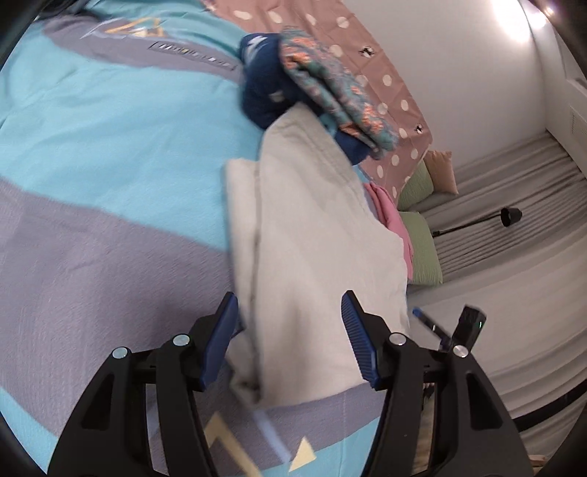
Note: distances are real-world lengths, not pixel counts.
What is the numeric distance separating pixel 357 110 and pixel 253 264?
21.0cm

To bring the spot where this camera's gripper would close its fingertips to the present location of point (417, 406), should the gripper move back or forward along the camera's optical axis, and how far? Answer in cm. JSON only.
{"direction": "back", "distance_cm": 8.8}

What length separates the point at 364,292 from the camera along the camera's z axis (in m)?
0.314

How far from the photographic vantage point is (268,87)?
206 mm

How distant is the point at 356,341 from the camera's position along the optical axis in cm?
9.2

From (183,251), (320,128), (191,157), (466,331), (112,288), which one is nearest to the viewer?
(112,288)

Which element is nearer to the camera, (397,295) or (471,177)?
(397,295)

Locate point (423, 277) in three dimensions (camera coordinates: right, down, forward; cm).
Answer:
(78.5, 22.0, 116.9)

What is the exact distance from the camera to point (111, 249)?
11.1 centimetres

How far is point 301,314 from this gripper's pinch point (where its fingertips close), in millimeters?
57

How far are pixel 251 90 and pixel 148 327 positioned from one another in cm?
25.2

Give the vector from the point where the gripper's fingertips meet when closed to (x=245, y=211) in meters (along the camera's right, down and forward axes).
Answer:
(-0.036, -0.057, 0.043)

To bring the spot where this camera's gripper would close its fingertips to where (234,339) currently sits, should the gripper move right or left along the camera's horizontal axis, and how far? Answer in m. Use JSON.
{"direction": "left", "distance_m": 0.035}

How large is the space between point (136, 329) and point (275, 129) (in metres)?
0.230

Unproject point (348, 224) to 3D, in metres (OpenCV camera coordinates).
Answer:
(0.090, -0.025, 0.348)

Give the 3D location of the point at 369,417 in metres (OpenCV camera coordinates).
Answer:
(0.106, 0.238, 0.220)

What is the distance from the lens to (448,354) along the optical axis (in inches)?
2.47

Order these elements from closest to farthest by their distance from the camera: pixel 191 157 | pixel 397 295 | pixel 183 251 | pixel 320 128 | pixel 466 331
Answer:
pixel 183 251 → pixel 191 157 → pixel 320 128 → pixel 466 331 → pixel 397 295

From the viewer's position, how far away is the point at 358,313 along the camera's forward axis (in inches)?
3.76

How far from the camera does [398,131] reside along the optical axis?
1080 millimetres

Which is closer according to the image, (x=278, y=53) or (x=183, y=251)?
(x=183, y=251)

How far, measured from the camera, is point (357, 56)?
78.6cm

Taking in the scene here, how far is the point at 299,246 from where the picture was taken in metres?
0.215

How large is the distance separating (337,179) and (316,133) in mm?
87

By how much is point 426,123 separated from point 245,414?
5.329ft

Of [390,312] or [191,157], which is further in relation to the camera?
[390,312]

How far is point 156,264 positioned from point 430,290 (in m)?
1.586
